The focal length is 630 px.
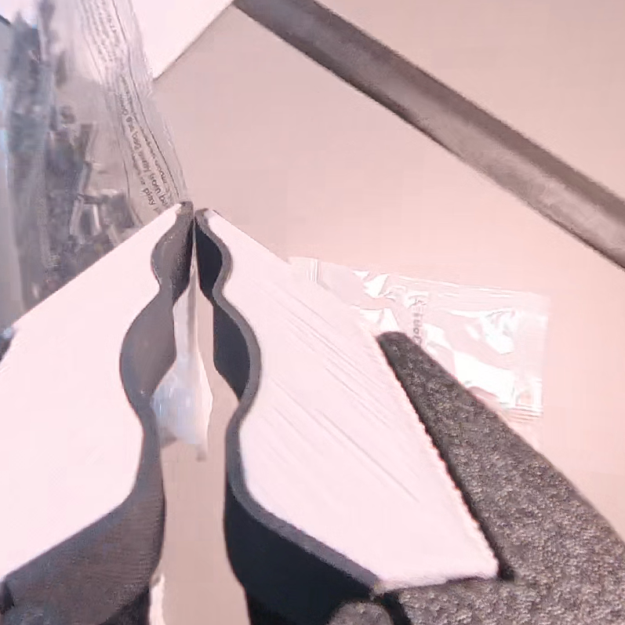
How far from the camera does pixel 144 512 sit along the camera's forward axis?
70mm

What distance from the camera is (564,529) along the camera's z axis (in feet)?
0.250

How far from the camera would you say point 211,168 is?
318mm

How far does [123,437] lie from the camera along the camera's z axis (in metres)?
0.077

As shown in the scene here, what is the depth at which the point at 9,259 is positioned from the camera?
29.2cm
